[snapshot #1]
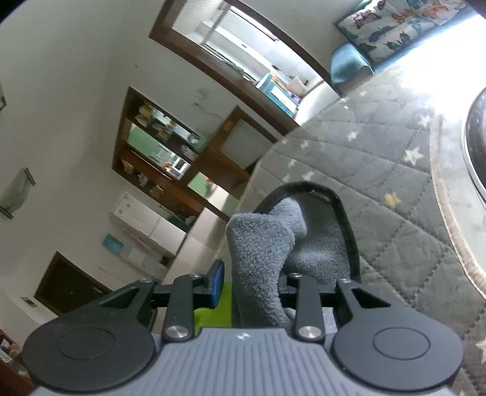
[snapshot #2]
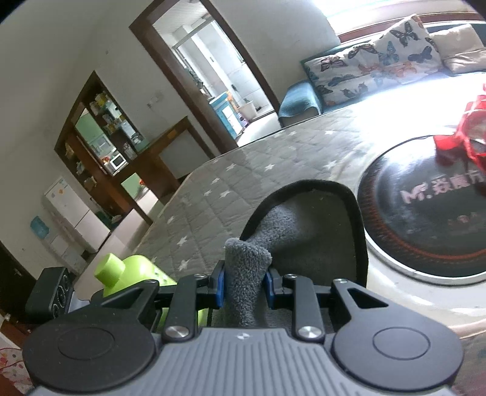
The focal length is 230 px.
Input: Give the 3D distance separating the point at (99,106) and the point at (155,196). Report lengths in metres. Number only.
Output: 1.63
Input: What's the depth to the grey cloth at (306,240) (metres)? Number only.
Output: 0.14
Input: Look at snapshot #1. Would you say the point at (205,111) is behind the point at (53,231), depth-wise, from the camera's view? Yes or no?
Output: no
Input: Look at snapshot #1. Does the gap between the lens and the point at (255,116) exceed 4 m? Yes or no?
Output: no
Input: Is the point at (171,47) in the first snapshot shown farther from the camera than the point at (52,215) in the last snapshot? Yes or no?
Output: no
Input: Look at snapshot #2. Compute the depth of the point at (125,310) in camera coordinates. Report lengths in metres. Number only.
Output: 0.06
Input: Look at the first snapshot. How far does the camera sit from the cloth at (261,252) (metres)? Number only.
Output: 0.11
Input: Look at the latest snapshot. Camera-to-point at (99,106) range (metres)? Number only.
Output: 2.54
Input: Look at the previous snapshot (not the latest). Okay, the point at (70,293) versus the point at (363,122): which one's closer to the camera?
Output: point at (363,122)
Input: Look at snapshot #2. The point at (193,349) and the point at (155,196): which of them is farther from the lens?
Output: point at (155,196)
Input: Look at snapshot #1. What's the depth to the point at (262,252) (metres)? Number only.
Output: 0.11
